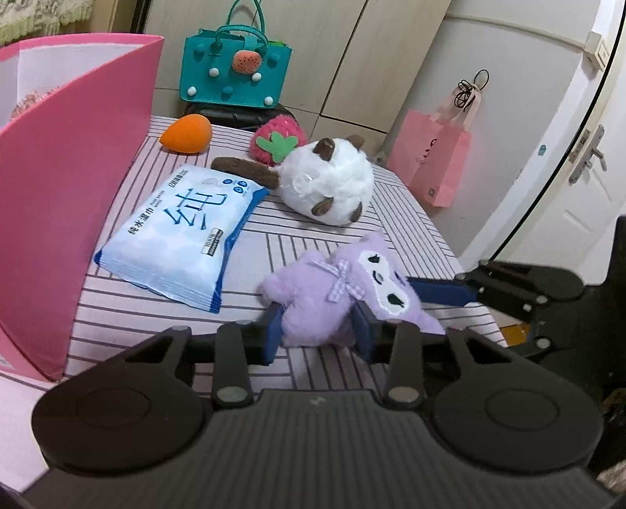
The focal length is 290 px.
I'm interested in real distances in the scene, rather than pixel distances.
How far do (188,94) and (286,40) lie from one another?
393 mm

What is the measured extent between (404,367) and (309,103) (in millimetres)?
1098

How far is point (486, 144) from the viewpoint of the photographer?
0.76m

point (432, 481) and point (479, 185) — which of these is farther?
point (479, 185)

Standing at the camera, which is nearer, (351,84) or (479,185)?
(479,185)

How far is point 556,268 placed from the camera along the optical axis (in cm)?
15.6

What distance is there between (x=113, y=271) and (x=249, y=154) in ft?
0.69

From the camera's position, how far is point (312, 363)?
15.5cm

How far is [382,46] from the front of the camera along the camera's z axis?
0.91m

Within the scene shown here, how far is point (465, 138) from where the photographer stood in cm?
77.3

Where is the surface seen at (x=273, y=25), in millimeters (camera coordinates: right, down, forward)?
(-141, -711, 761)

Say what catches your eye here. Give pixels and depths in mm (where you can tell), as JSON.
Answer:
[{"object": "pink paper bag", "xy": [434, 165], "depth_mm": 873}, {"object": "wet wipes pack", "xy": [184, 235], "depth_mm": 166}, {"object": "striped table", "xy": [321, 251]}, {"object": "white plush", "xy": [329, 188], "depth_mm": 224}, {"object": "purple plush", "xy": [337, 298], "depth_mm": 152}, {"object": "strawberry plush", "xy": [278, 141], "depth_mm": 290}]

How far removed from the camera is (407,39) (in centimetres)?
90.9

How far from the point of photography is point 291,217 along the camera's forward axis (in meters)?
0.25

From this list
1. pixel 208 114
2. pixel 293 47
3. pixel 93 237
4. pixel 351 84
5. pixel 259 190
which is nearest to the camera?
pixel 93 237

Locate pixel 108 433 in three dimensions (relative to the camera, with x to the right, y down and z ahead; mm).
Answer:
(-43, 40, 39)

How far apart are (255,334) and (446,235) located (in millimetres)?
921

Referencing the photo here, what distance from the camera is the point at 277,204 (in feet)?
0.85
